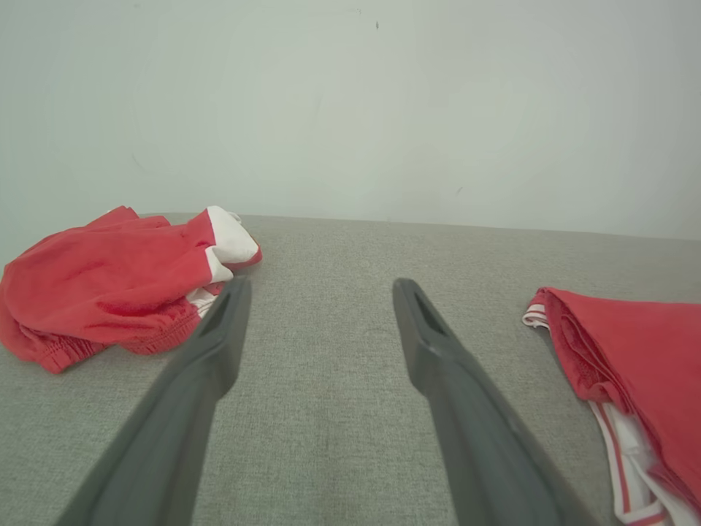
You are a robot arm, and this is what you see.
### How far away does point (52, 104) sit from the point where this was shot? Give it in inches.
21.5 in

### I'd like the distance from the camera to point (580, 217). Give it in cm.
72.4 cm

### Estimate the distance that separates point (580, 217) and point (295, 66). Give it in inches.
23.3 in

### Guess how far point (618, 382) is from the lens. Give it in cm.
23.9 cm

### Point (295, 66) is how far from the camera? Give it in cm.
56.2 cm

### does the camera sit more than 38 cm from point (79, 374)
No

